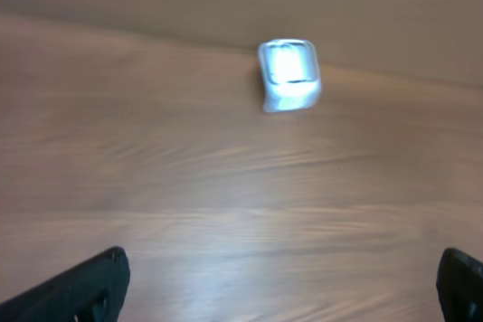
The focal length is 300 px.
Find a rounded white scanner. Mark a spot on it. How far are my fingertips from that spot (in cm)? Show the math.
Where the fingertips would meet: at (276, 264), depth ~ 9.5 cm
Rounded white scanner: at (288, 59), depth ~ 59.1 cm
Forward = object depth - fingertip depth = 59.1 - 9.5 = 49.6 cm
Right of the fingertips ~ 2.1 cm
Down from the fingertips ~ -23.7 cm
Distance = sqrt(forward**2 + right**2 + down**2) = sqrt(49.6**2 + 2.1**2 + (-23.7)**2) = 55.0 cm
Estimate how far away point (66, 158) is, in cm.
45.5
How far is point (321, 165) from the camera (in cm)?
59.9
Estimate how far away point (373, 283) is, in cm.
52.1
